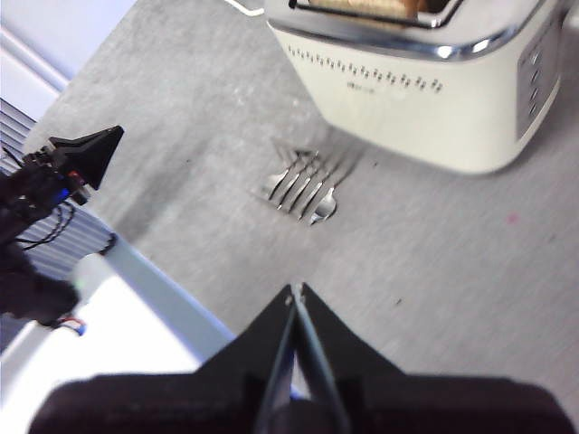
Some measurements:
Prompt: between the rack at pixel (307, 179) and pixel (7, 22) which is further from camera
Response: pixel (7, 22)

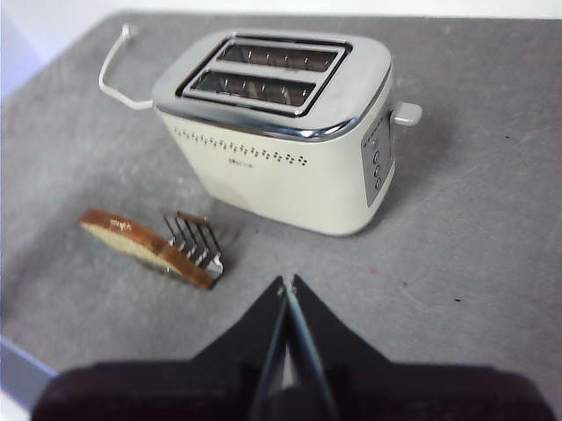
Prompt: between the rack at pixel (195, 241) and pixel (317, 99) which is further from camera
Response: the rack at pixel (195, 241)

